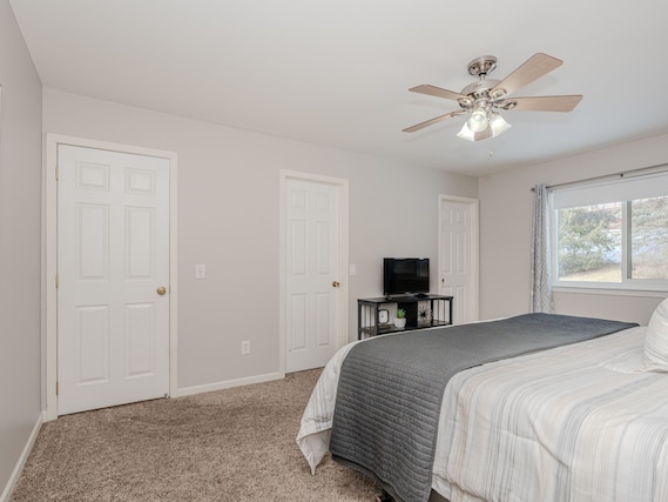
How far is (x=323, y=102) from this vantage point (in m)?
3.00

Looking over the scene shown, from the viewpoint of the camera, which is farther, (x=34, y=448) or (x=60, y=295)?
(x=60, y=295)

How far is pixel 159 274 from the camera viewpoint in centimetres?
314

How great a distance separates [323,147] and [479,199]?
2639mm

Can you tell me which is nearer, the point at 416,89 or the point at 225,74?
the point at 416,89

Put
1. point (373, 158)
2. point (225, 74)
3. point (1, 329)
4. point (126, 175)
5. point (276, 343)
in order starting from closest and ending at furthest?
point (1, 329), point (225, 74), point (126, 175), point (276, 343), point (373, 158)

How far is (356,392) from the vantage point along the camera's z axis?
1827 millimetres

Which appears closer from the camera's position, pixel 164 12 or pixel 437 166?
pixel 164 12

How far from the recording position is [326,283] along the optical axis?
13.7 feet

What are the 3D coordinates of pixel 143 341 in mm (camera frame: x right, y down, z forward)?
(-1546, 733, 3063)

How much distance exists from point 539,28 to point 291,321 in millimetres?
3045

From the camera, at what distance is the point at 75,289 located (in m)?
2.80

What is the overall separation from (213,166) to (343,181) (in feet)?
4.74

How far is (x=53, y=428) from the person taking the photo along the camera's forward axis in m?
2.52

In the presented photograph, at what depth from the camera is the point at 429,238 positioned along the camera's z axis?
4.99 m

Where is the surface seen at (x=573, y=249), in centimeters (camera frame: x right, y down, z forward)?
(278, -1, 459)

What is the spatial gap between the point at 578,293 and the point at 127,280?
4652 mm

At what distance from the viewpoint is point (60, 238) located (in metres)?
2.74

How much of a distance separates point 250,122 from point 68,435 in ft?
8.91

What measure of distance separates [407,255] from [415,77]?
2.52 m

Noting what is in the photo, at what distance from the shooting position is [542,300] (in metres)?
4.61

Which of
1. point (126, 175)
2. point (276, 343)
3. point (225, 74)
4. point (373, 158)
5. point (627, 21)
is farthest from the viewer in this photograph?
point (373, 158)

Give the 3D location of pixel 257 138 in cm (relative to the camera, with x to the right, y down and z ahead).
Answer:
(-73, -108, 366)
